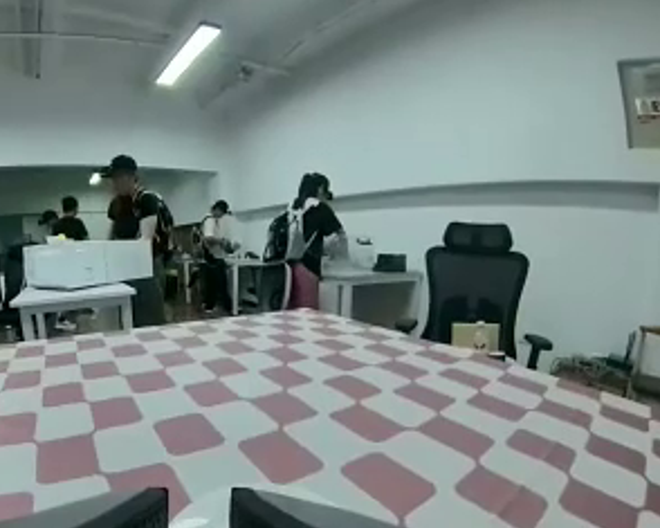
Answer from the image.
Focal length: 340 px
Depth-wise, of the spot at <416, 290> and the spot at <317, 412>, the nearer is the spot at <317, 412>.
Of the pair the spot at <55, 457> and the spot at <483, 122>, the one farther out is the spot at <483, 122>.
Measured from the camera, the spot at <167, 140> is 4.42 meters away.
